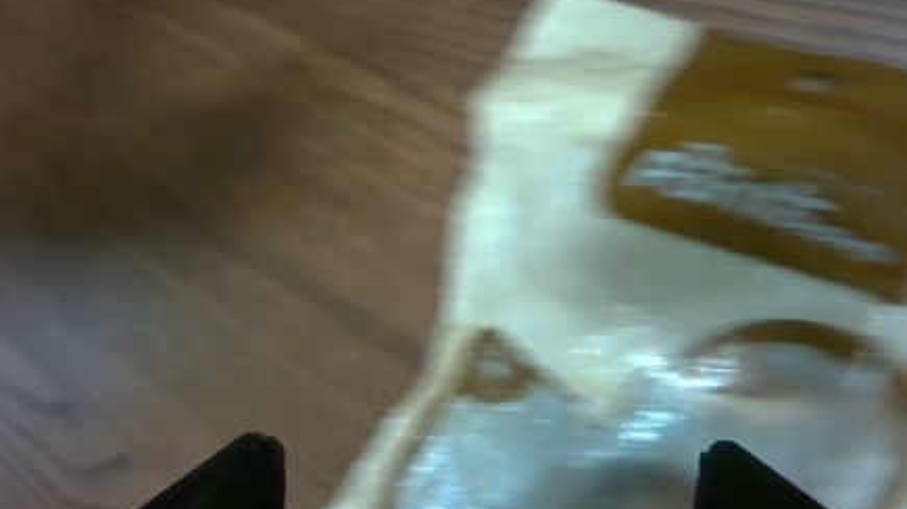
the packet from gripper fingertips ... 3.6 inches
